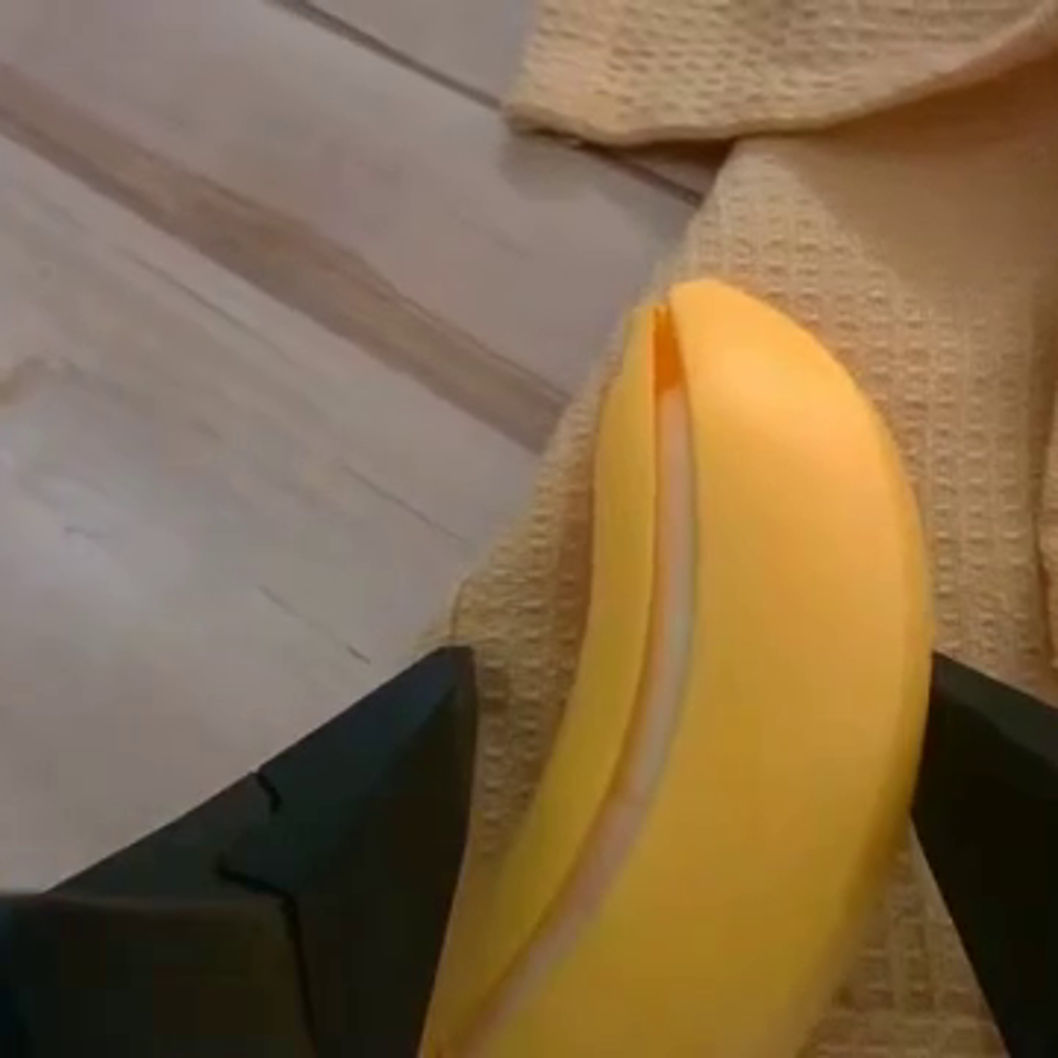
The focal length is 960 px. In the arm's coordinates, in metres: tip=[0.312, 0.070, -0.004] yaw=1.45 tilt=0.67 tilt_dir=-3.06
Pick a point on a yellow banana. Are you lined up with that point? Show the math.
Yellow banana: at (709, 677)
Spot straight below the gripper: (710, 694)
Gap right in the picture ≈ 0.001 m
Gap up in the picture ≈ -0.002 m
Picture right, in the arm's axes = (cos(yaw), sin(yaw)) = (cos(1.45), sin(1.45)) = (0.121, 0.993)
Picture up, in the arm's axes = (-sin(yaw), cos(yaw)) = (-0.993, 0.121)
Move = gap right × picture right + gap up × picture up = 0.001 × (0.121, 0.993) + (-0.002) × (-0.993, 0.121) = (0.002, 0.001) m
New position = tip + move = (0.312, 0.070) + (0.002, 0.001) = (0.314, 0.071) m
Length of the move = √(0.002² + 0.001²) = 0.002 m
Lined up (within 0.02 m)? 0.002 < 0.02, so yes
